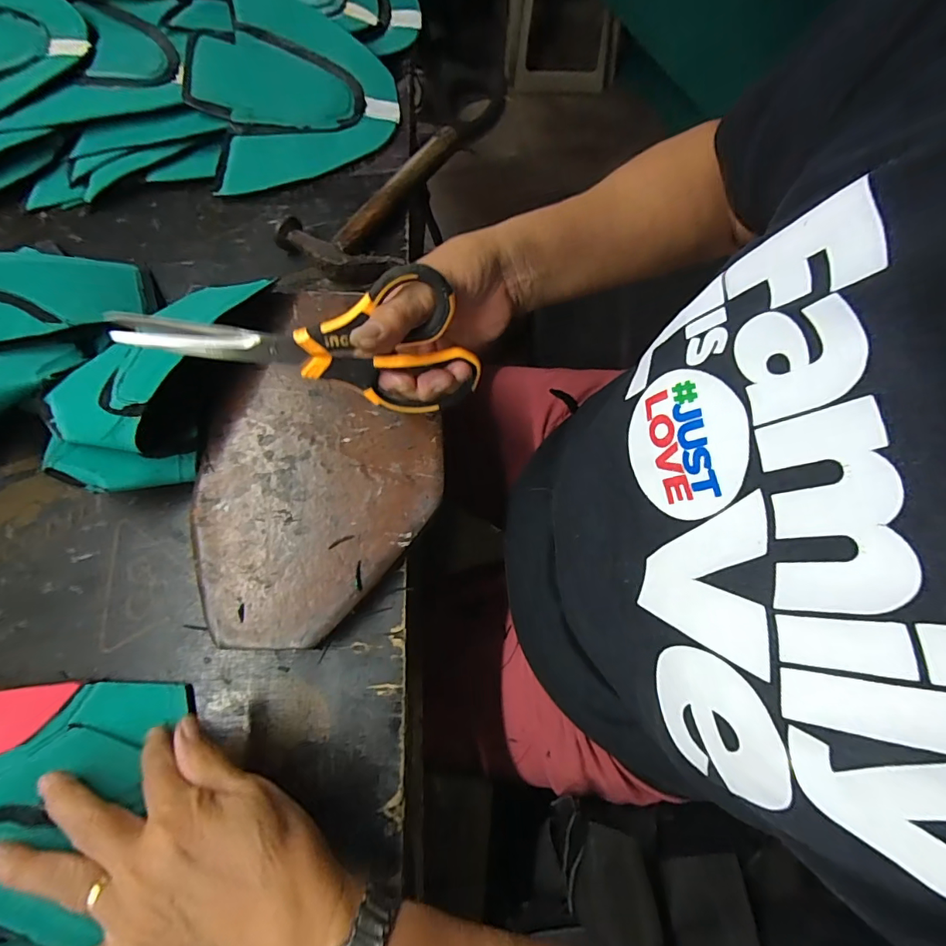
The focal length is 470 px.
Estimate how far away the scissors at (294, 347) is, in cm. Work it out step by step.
Edges: (112, 340), (450, 286)
Real span across the view ≈ 20.8 cm
Span in the image = √((450 − 112)² + (340 − 286)²) = 342 px
Distance from the camera = focal length × real span / span in the image = 470 × 20.8 / 342 = 28.6 cm
